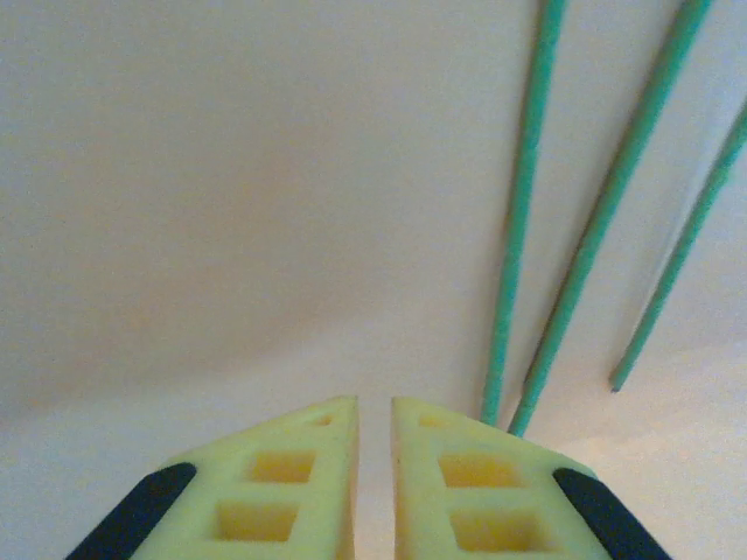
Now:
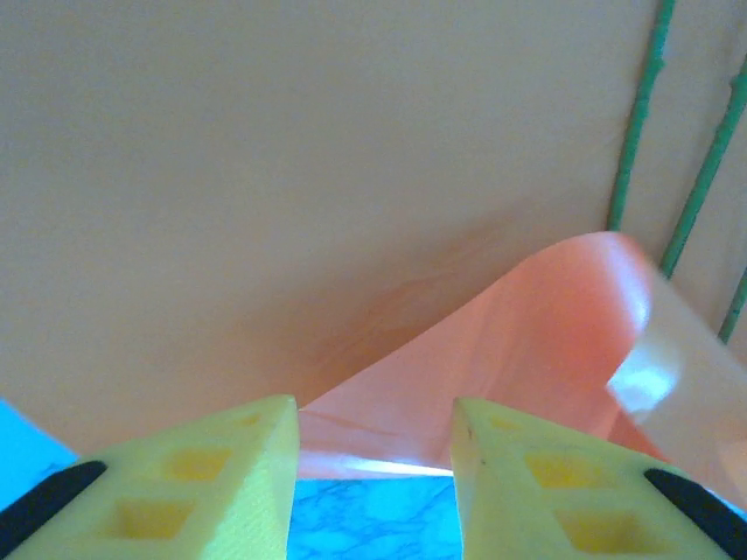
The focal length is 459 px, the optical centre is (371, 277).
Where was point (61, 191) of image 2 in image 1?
out of view
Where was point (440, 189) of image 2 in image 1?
[267, 114]
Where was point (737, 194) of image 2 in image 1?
[724, 70]
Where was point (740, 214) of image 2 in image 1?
[723, 99]
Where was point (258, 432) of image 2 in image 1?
on the gripper
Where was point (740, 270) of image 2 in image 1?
[711, 177]
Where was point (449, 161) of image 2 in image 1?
[276, 53]
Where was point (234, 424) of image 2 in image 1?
on the gripper
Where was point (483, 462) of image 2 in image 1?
on the gripper
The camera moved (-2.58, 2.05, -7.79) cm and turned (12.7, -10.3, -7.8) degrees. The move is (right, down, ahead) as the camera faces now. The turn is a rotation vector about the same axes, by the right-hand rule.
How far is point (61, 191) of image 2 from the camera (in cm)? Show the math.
Match in image 1: out of view, so can't triangulate
Depth ≈ 13.7 cm
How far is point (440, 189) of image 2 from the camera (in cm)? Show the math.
Match in image 1: (267, 114)
Lens distortion: small
With the camera's turn undone = (267, 114) rotated by (-12.7, 10.3, 7.8) degrees = (369, 218)
Disparity in x = 369 - 440 = -71 px
Pixels from centre = 369 - 371 = -2 px
Depth = (focal length · move right - pixels from centre · move ahead) / disparity = (459 · (-2.58) - (-2) · (-7.79)) / (-71) = (-1184.22 - 15.58) / (-71) = -1199.8 / (-71) = 16.9 cm
